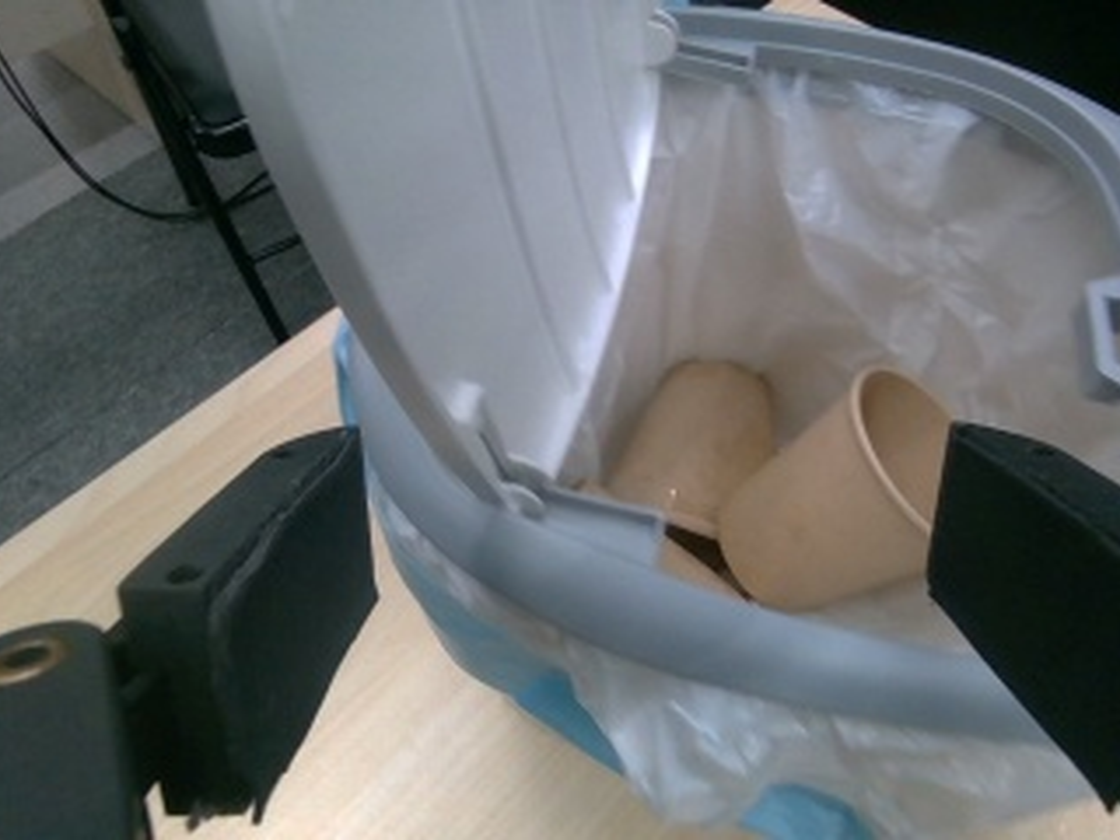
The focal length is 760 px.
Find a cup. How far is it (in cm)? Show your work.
Position in the image: (827, 516)
Edge pixels: (792, 443), (914, 573)
Apparent size = √((914 − 792)² + (573 − 443)²) = 178 px
Physical size ≈ 6.0 cm
Distance = focal length × physical size / apparent size = 760 × 6.0 / 178 = 25.6 cm
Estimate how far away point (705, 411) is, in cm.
33.7
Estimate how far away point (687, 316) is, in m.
0.33
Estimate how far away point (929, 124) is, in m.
0.23
